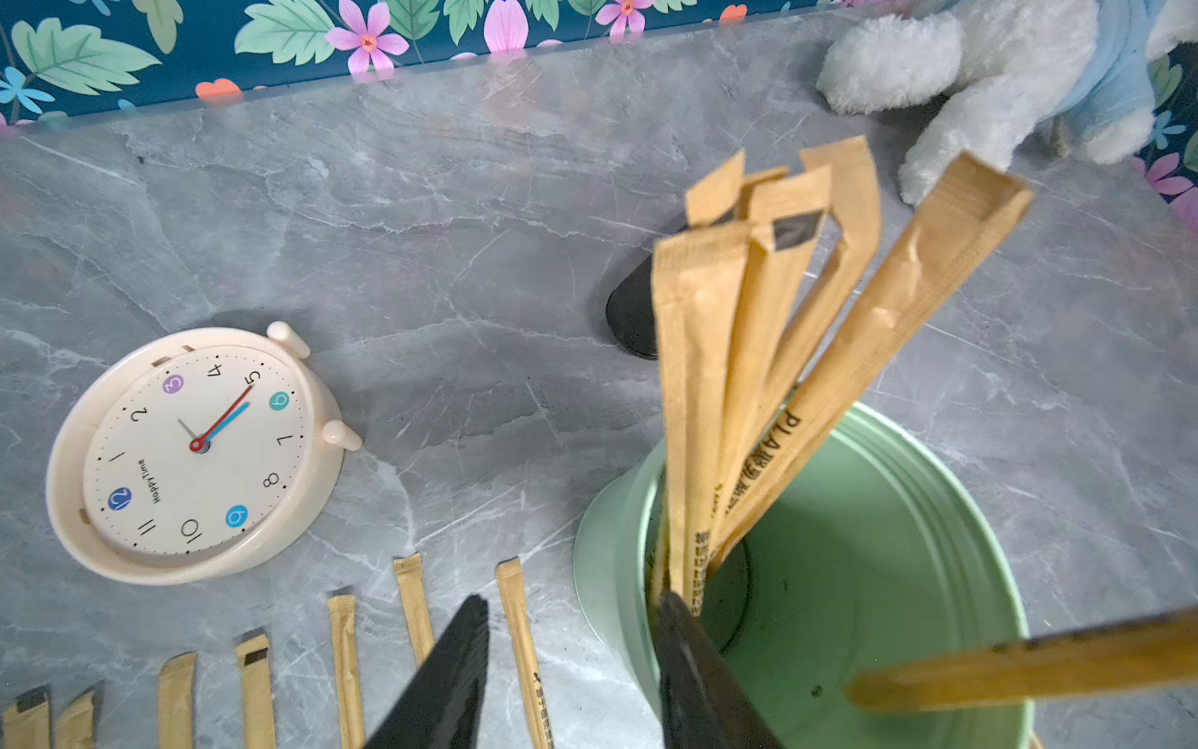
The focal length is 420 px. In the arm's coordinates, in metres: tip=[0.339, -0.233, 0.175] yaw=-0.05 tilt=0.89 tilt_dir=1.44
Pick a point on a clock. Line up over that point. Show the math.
Clock: at (201, 443)
Going straight down, the gripper lands at: (552, 589)
Gap right in the image ≈ -0.190 m
Gap up in the image ≈ 0.068 m
Image right, in the arm's axes = (cos(yaw), sin(yaw)) = (cos(-0.05), sin(-0.05)) = (0.999, -0.050)
Image up, in the arm's axes = (-sin(yaw), cos(yaw)) = (0.050, 0.999)
Move = gap right * image right + gap up * image up = -0.190 * (0.999, -0.050) + 0.068 * (0.050, 0.999) = (-0.186, 0.077) m
Target = tip + move = (0.339, -0.233) + (-0.186, 0.077) = (0.153, -0.156) m
Length of the move = sqrt((-0.186)^2 + 0.077^2) = 0.201 m
Already lined up (within 0.02 m)? 0.201 >= 0.02, so no
